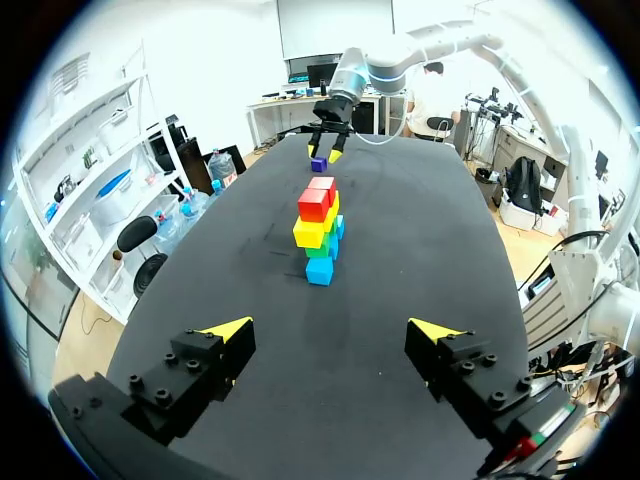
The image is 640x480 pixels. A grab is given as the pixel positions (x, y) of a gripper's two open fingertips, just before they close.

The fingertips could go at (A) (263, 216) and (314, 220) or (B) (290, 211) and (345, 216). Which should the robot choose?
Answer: B

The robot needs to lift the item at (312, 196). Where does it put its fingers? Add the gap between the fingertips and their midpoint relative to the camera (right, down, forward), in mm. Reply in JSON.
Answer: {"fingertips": [[295, 211], [341, 213]], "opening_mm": 62, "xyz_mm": [-15, -42, 272]}

